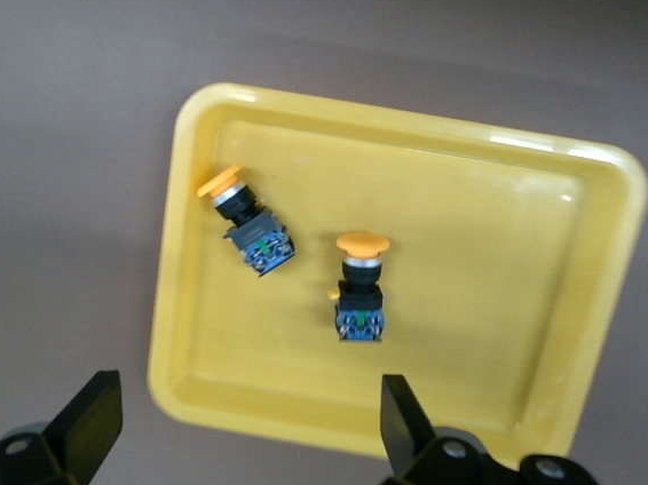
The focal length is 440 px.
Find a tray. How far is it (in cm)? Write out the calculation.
Pixel: (175, 289)
Endpoints: (162, 246), (609, 320)
Size in pixels = √((609 - 162)² + (320 - 246)²) = 453 px
Actual size ≈ 33.7 cm
Distance from the camera = focal length × actual size / size in pixels = 440 × 33.7 / 453 = 32.7 cm
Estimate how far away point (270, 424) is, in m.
0.351
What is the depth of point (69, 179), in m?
0.351
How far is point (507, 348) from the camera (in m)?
0.357
